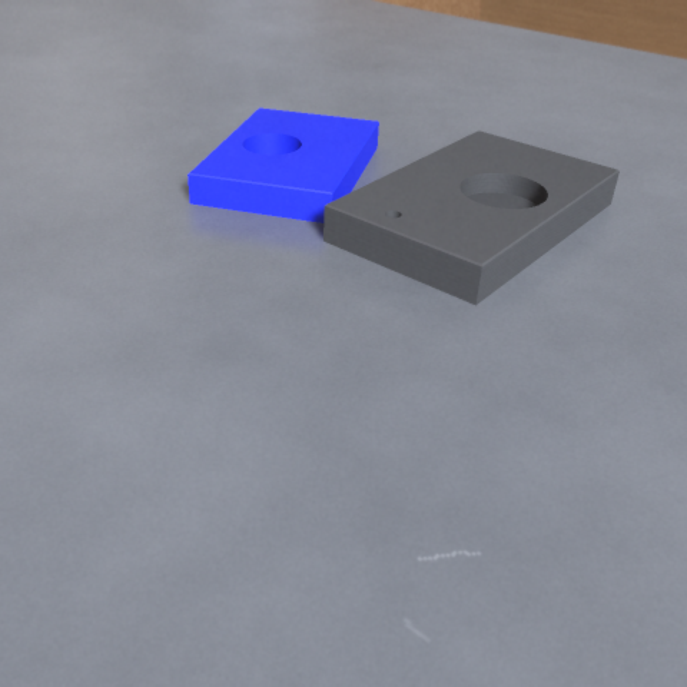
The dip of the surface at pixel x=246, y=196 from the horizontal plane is 90°.
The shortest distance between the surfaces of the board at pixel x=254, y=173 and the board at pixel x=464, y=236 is 0.6 cm.
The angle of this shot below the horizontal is 35°.
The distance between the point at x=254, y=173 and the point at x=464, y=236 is 7.6 cm.
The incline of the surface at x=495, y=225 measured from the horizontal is 0°.
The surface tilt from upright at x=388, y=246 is 0°.
